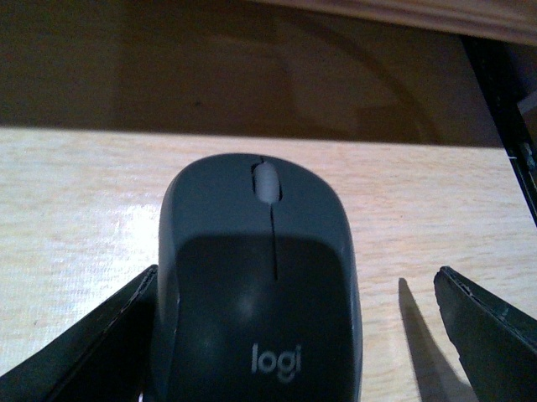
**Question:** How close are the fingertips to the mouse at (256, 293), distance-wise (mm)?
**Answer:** That's about 28 mm.

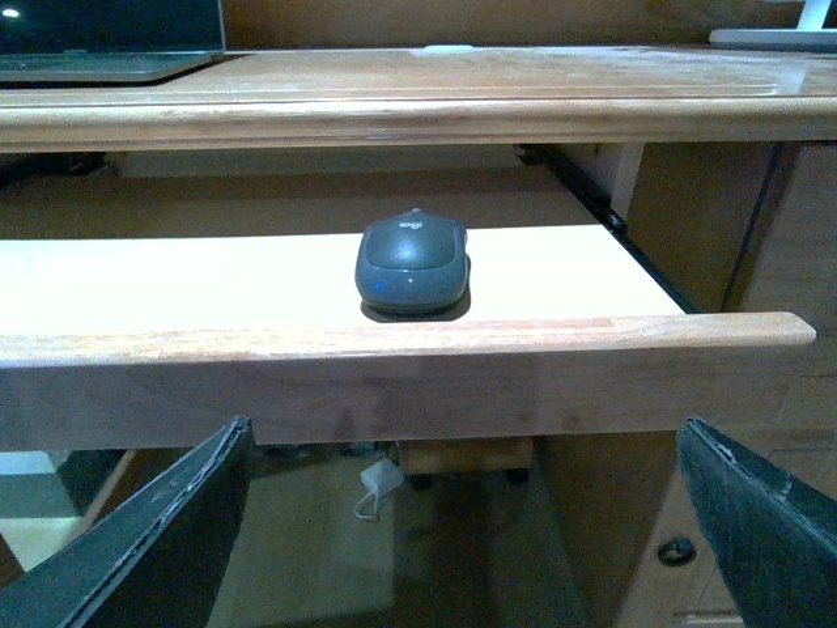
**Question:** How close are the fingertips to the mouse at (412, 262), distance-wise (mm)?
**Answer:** That's about 160 mm.

